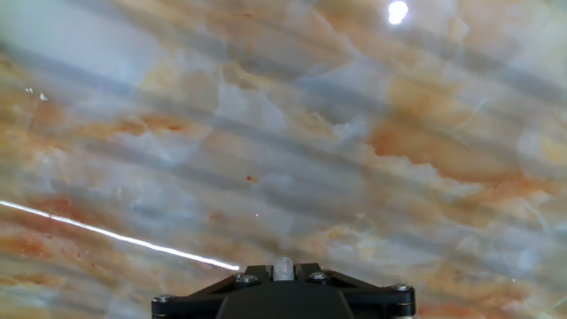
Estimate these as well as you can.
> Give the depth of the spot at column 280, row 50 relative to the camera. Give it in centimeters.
Roughly 19.8 centimeters.
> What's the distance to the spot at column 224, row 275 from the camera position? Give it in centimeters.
Close to 29.5 centimeters.
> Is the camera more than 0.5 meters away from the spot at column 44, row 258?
no
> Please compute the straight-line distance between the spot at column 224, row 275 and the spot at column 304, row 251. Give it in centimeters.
Around 6.4 centimeters, point to point.
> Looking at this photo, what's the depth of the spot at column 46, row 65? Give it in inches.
The depth is 8.1 inches.
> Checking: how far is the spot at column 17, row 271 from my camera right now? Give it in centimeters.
Its depth is about 29.6 centimeters.
